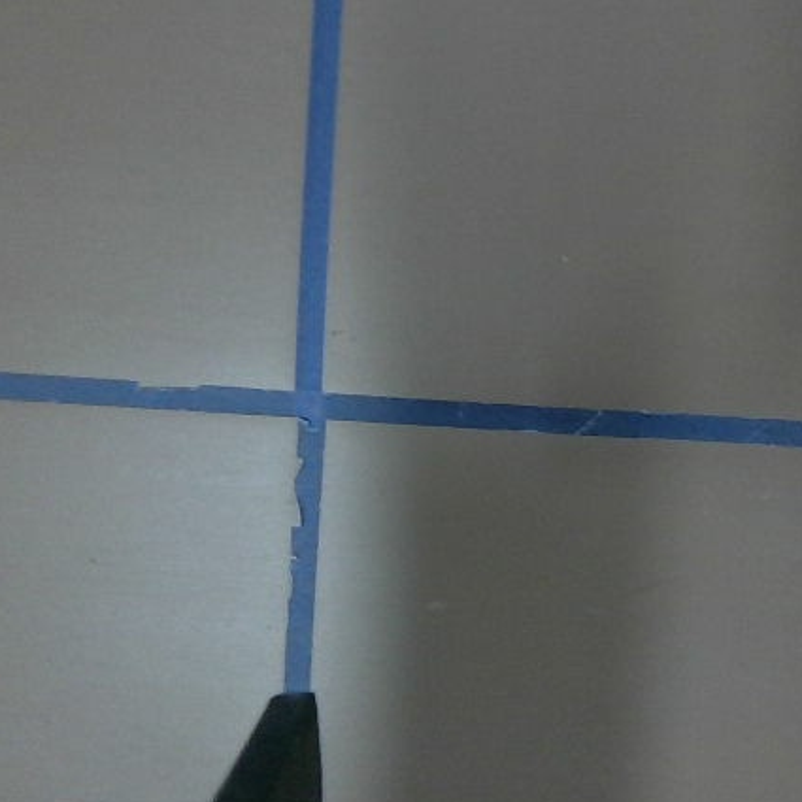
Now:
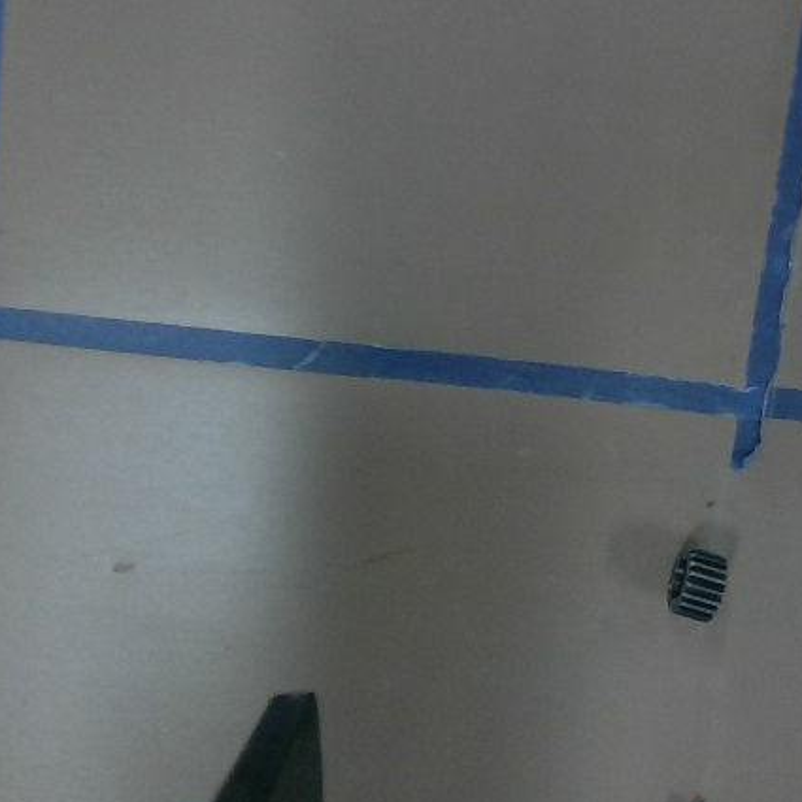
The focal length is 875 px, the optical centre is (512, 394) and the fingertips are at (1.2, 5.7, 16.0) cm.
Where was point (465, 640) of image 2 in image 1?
[722, 652]
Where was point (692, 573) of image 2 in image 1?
out of view
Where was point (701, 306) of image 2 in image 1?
out of view
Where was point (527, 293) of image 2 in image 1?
[768, 364]
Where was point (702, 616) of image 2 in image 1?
out of view
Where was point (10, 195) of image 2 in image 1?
[341, 302]
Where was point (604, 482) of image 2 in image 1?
out of view
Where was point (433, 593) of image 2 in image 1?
[694, 614]
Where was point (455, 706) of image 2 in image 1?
[716, 707]
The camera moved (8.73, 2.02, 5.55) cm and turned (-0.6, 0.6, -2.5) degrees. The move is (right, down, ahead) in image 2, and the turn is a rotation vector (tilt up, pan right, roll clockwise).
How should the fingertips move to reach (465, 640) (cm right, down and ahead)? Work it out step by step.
In image 1: (722, 652)
Lens distortion: small
Without the rotation = (722, 652) rotated by (0.6, -0.6, 2.5) degrees = (701, 650)
Disparity in x = 701 − 465 = 236 px
Pixels from centre = 701 − 512 = 189 px
Depth = (focal length × move right − pixels from centre × move ahead) ÷ disparity = (875 × 8.73 − 189 × 5.55) ÷ 236 = (7638.75 − 1048.95) ÷ 236 = 6589.8 ÷ 236 = 27.9 cm
Right of the camera = (x − centre x) × depth ÷ focal length = (465 − 512) × 27.9 ÷ 875 = -1.5 cm
Down from the camera = (y − centre y) × depth ÷ focal length = (640 − 394) × 27.9 ÷ 875 = 7.8 cm
From the fingertips = (right, down, depth) − fingertips = (-1.5, 7.8, 27.9) − (1.2, 5.7, 16.0) = (-2.7, 2.1, 11.9) cm
Would the fingertips close on that exact spot? no
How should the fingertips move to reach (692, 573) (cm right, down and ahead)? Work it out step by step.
In image 1: out of view, so can't triangulate
Estimated depth ≈ 27.2 cm
Right of the camera = (x − centre x) × depth ÷ focal length = (692 − 512) × 27.2 ÷ 875 = 5.6 cm
Down from the camera = (y − centre y) × depth ÷ focal length = (573 − 394) × 27.2 ÷ 875 = 5.6 cm
From the fingertips = (right, down, depth) − fingertips = (5.6, 5.6, 27.2) − (1.2, 5.7, 16.0) = (4.4, -0.1, 11.2) cm
Would the fingertips close on that exact spot? no
